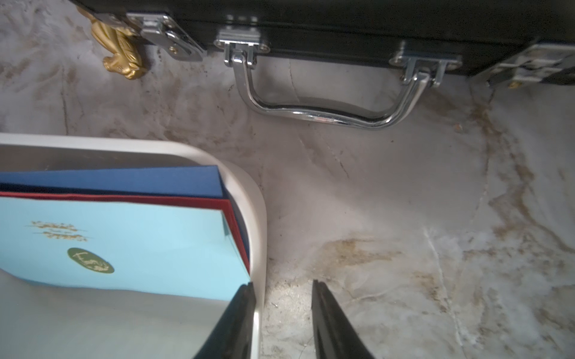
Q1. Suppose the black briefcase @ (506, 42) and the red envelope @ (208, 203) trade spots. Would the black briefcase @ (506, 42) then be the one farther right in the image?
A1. no

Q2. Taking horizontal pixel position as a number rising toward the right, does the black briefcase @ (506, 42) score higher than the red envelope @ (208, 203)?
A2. yes

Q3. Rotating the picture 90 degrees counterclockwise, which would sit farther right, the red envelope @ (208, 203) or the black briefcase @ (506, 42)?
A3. the red envelope

